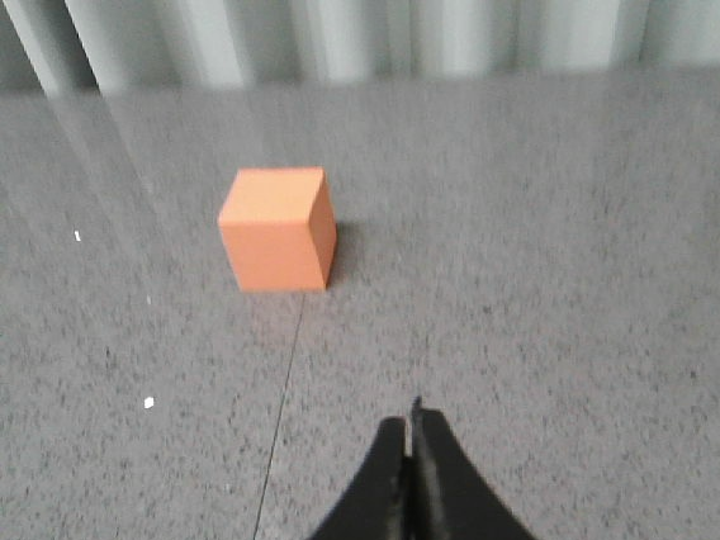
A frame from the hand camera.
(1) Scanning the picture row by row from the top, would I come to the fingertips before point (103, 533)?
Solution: yes
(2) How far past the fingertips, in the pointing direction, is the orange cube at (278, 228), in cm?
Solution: 28.6
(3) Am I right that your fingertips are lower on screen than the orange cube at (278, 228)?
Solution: yes
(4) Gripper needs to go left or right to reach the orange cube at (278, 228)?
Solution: left
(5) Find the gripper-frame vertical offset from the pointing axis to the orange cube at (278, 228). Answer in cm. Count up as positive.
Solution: -3.2
